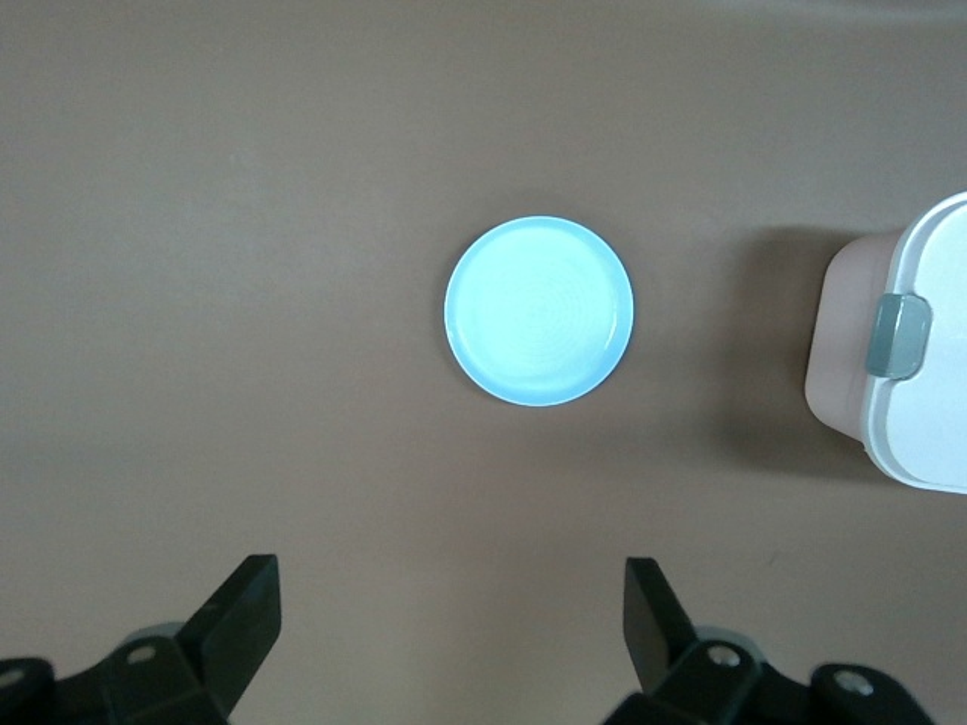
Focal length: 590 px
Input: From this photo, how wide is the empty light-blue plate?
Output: 18.8 centimeters
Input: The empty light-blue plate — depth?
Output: 59.0 centimeters
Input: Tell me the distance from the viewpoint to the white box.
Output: 45.8 centimeters
